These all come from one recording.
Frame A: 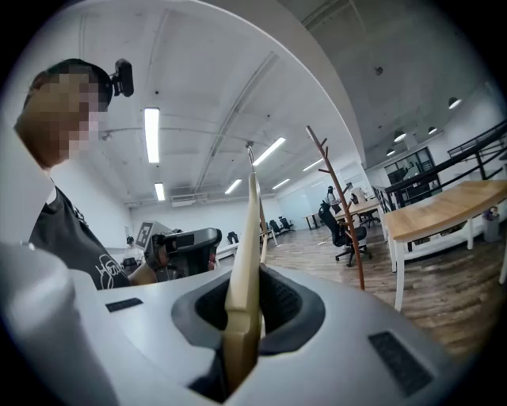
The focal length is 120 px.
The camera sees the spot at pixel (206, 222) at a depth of 5.2 m.
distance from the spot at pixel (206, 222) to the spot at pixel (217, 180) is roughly 2.0 m
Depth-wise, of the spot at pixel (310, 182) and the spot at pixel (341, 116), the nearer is the spot at pixel (341, 116).
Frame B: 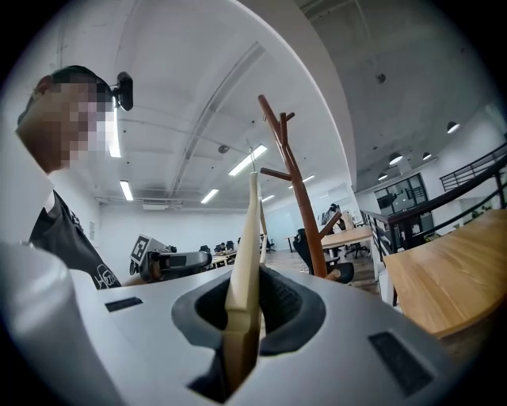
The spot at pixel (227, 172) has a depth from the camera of 4.2 m.
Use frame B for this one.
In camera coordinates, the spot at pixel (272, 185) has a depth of 5.7 m.
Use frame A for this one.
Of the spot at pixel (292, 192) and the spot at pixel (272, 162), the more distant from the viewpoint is the spot at pixel (292, 192).
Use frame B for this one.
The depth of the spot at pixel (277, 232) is 5.6 m.
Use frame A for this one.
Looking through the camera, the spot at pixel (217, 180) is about 5.2 m away.
